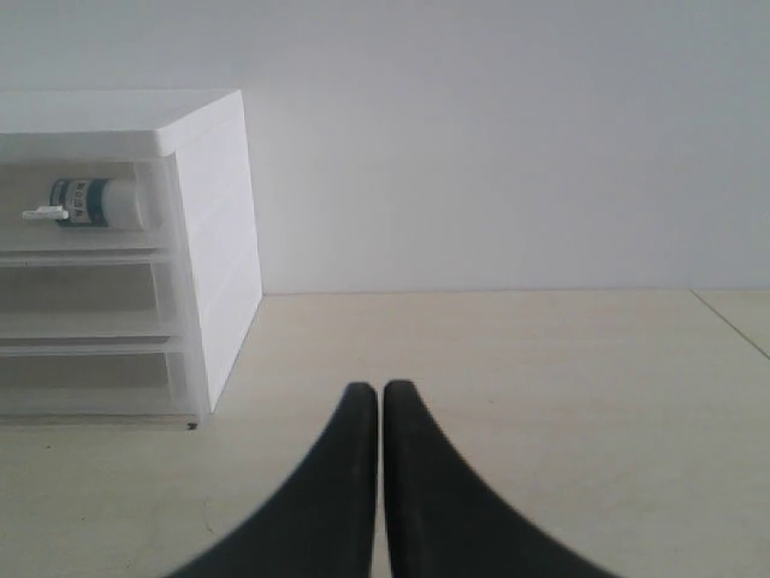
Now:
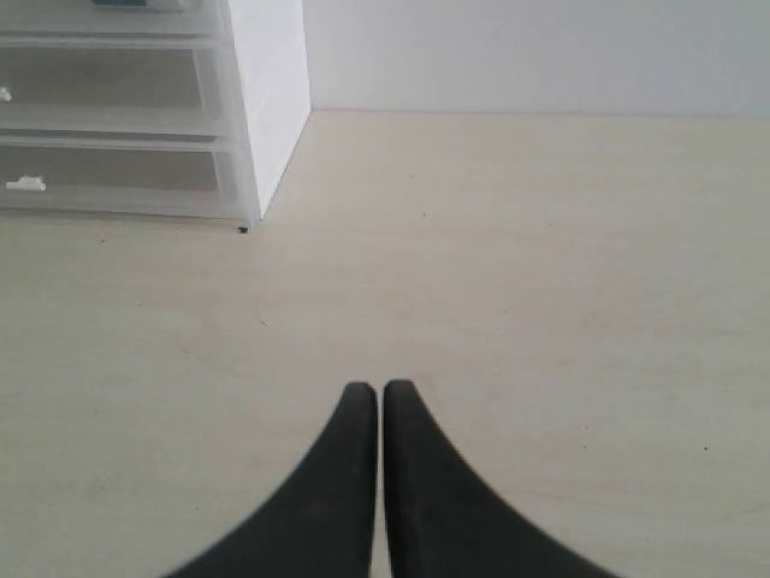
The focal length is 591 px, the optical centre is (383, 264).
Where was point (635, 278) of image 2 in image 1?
[576, 454]
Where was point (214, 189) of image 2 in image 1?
[164, 386]
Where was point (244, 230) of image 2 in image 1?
[193, 426]
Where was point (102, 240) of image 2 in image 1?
[46, 446]
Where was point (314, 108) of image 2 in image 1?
[266, 294]
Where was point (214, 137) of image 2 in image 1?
[167, 338]
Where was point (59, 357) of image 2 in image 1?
out of view
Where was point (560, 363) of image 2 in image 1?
hidden
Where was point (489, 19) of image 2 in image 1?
[421, 213]
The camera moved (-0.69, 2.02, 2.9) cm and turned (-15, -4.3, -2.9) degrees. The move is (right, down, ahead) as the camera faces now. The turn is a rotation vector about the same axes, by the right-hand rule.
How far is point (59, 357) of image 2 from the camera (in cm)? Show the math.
Same point in image 1: out of view, so can't triangulate
Depth ~ 36.4 cm
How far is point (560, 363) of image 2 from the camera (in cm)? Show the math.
Same point in image 1: hidden, so can't triangulate
Depth ~ 35.6 cm
